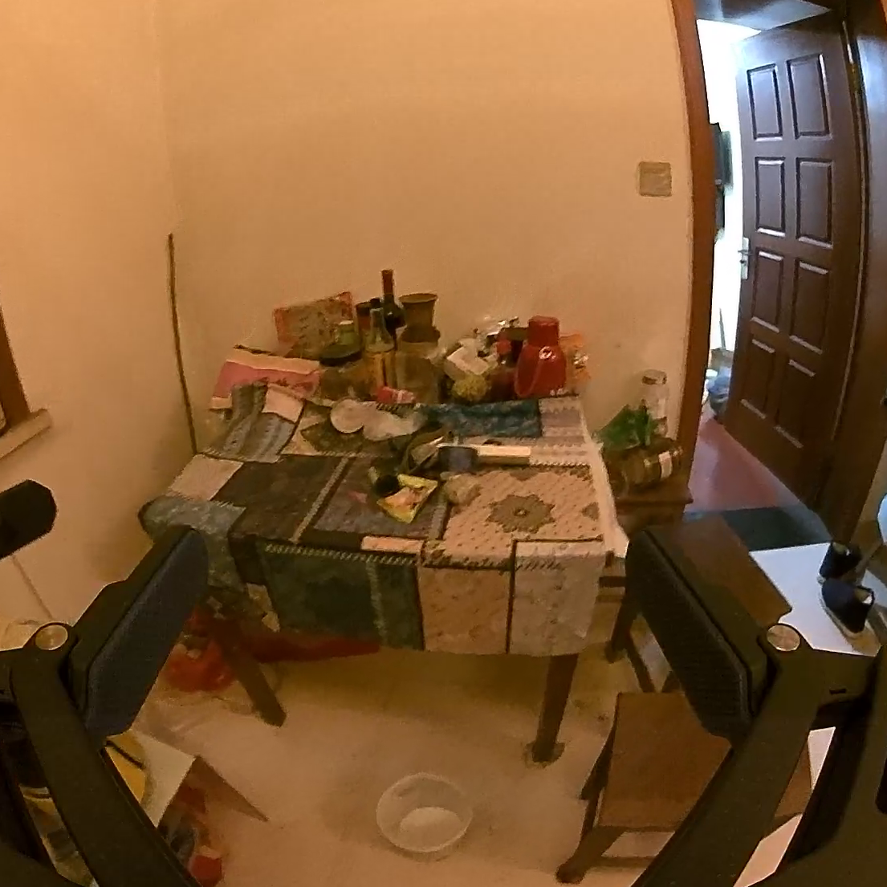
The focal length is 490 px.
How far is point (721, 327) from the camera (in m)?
2.19
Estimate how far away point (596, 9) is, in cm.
86.9
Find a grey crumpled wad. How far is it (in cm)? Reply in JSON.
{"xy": [459, 489], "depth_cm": 70.6}
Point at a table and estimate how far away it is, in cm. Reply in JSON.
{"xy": [547, 585], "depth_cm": 60.4}
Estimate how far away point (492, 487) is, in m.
0.75
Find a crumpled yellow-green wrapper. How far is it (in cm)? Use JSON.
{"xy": [404, 494], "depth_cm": 73.0}
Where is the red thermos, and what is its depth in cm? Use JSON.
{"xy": [539, 364], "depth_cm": 91.0}
